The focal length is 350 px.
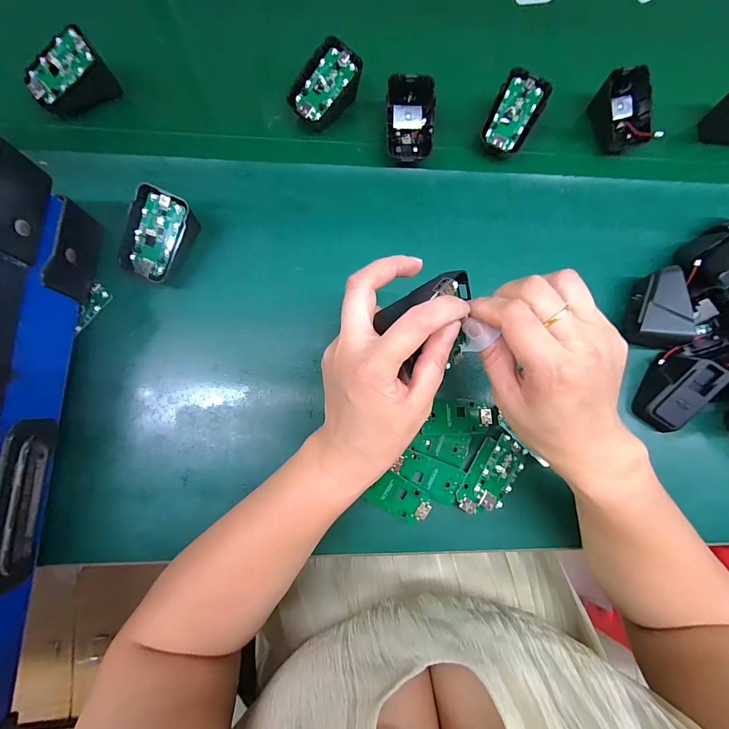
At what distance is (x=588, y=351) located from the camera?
0.591 ft

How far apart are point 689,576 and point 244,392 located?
339mm

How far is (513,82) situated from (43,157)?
431 mm

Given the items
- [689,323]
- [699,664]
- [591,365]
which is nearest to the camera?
[591,365]

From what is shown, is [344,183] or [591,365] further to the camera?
[344,183]

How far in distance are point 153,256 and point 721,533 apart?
54.3 cm

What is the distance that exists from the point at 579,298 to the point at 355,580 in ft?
0.94

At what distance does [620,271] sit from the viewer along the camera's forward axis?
0.33m

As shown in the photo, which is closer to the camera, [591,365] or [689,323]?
[591,365]

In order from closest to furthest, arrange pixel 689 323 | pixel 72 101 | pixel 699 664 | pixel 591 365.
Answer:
1. pixel 591 365
2. pixel 699 664
3. pixel 689 323
4. pixel 72 101

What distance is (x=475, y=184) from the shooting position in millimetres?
337

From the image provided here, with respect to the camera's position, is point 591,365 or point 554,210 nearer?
point 591,365

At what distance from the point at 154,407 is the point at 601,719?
13.47 inches

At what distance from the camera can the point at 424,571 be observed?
30.3cm

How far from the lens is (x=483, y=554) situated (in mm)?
327

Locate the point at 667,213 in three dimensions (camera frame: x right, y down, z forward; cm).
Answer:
(30.6, -15.2, 35.4)

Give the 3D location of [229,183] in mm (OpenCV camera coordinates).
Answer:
(-122, -164, 317)

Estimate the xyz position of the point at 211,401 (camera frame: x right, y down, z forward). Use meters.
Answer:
(-0.129, 0.031, 0.295)

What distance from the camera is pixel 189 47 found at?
2.514ft

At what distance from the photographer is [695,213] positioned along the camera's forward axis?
353 millimetres

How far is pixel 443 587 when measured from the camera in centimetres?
29.2

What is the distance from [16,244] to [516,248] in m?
0.39

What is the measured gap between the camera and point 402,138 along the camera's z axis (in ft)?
1.11
